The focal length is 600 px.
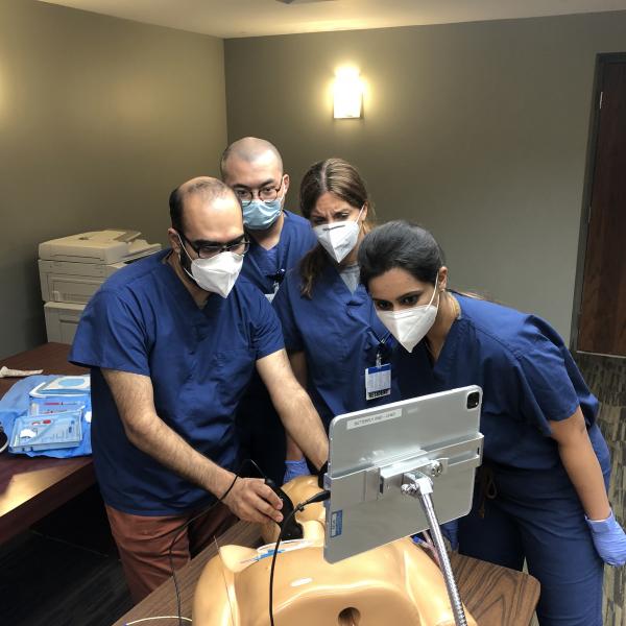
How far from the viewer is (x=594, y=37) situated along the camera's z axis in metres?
3.54

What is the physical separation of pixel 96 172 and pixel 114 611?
98.9 inches

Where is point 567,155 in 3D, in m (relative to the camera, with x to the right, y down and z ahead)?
(1.59, -0.98, 3.78)

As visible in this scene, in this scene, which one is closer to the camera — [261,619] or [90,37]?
[261,619]

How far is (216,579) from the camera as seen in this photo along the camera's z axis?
1003 mm

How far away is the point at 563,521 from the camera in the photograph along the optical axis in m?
1.26

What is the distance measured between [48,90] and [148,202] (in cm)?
101

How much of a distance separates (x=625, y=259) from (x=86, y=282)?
10.9ft

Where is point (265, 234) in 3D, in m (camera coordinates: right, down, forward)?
(-0.15, -0.25, 1.90)

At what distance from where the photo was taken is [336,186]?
1.61 metres

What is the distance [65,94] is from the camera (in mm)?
3346

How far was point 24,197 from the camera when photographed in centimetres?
319

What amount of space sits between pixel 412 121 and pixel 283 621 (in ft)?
12.4

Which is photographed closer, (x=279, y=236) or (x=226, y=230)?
(x=226, y=230)

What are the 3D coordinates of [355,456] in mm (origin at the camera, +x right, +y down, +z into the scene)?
(50, 169, 712)

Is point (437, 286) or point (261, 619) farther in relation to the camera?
point (437, 286)

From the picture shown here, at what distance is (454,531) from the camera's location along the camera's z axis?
55.6 inches

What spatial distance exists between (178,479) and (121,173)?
2866 millimetres

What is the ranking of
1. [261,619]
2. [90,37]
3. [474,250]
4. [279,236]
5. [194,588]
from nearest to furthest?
1. [261,619]
2. [194,588]
3. [279,236]
4. [90,37]
5. [474,250]

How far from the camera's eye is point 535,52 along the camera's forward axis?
3.68 meters

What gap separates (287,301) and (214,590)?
33.5 inches

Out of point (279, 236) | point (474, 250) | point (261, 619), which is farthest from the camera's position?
point (474, 250)

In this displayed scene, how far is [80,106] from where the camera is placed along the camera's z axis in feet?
11.3
